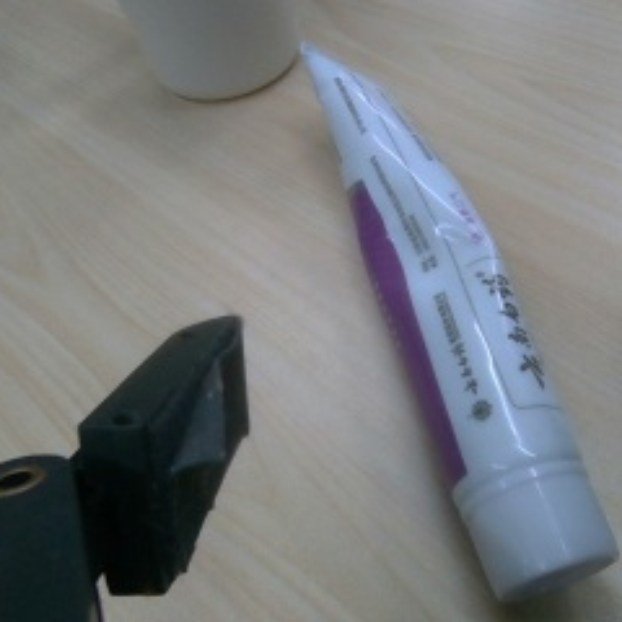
Q1. If something moved straight from the lens to each object at the same pace, which trip, to the cup or the toothpaste tube, would be quicker?
A1. the toothpaste tube

Q2. At a constant speed, which of the cup or the toothpaste tube would the camera reach later if heading straight for it?
A2. the cup

Q3. If someone who confuses left with right were asked to point at the object on the left here, which would they point at, the cup or the toothpaste tube?
A3. the toothpaste tube

Q4. Which way would you flick the cup, right or left from the camera's view, to shrink its gap to the toothpaste tube?
A4. right

